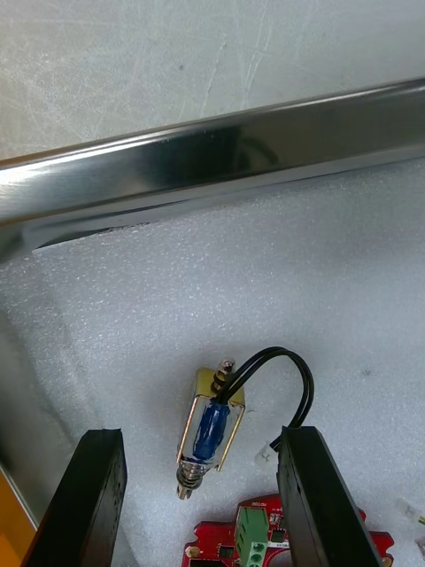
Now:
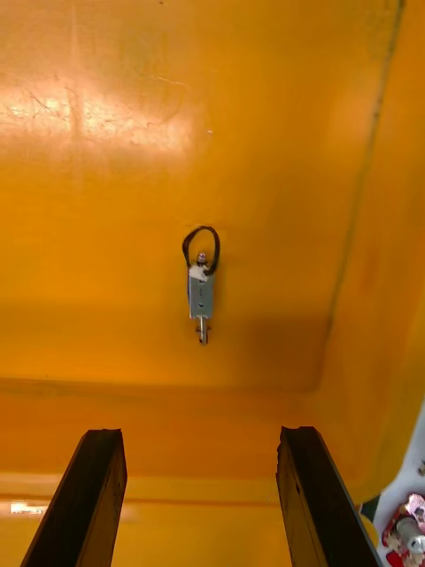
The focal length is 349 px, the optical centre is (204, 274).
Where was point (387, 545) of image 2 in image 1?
out of view
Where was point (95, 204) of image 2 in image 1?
out of view
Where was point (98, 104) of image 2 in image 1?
out of view
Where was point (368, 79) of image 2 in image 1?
out of view
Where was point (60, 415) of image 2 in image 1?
out of view
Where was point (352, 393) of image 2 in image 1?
out of view
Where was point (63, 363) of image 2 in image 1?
out of view
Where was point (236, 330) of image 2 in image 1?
out of view
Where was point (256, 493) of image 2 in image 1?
out of view
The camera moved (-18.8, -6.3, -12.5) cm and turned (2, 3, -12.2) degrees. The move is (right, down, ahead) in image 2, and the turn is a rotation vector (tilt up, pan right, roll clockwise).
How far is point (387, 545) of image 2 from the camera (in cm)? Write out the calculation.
In image 1: out of view, so can't triangulate
Estimated depth ≈ 26.9 cm
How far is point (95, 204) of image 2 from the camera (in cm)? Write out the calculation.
In image 1: out of view, so can't triangulate
Estimated depth ≈ 18.9 cm
